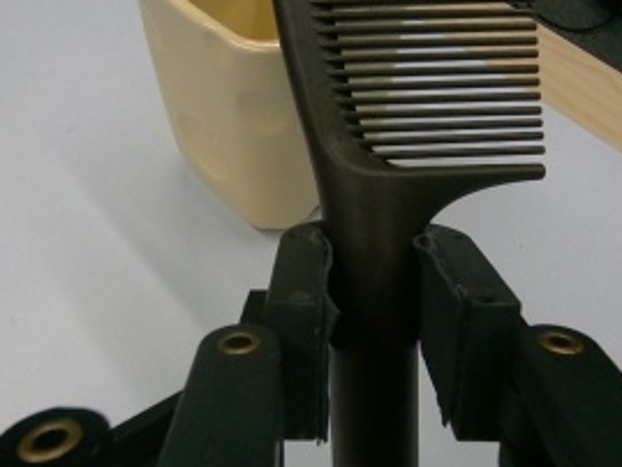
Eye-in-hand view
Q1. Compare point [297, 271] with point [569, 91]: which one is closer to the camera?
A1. point [297, 271]

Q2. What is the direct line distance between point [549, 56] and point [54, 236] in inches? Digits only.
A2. 13.5

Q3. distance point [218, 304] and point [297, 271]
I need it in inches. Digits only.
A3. 5.9

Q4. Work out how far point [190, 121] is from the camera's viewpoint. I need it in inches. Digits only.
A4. 8.3

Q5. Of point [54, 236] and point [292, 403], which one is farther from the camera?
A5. point [54, 236]

